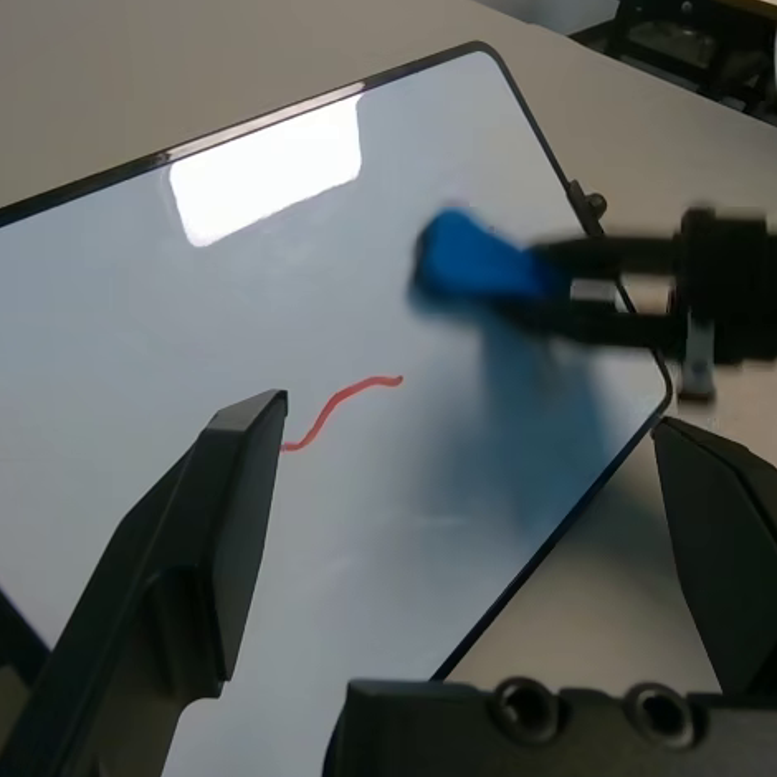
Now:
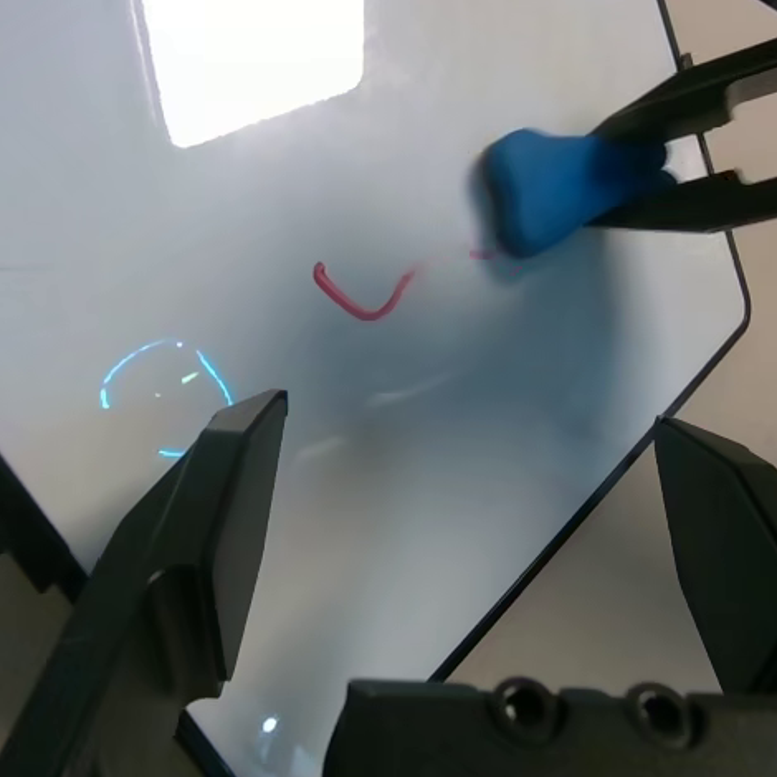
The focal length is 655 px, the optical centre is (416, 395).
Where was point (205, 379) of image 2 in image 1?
hidden
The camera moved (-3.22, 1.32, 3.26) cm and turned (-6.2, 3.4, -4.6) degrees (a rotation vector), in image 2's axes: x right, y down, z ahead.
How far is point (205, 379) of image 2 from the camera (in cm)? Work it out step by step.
Same point in image 1: hidden, so can't triangulate
Depth by eye ~ 16.2 cm
